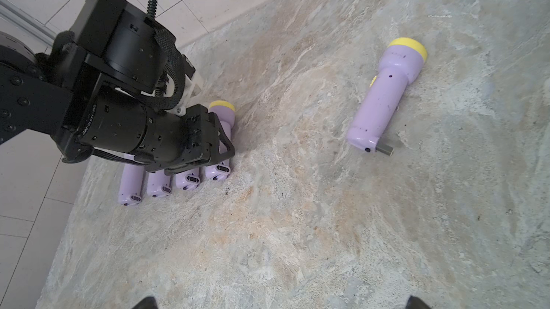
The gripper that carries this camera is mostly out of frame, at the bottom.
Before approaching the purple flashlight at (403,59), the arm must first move 140 mm right and 64 mm up.
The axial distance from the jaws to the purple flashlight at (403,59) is 240 mm.
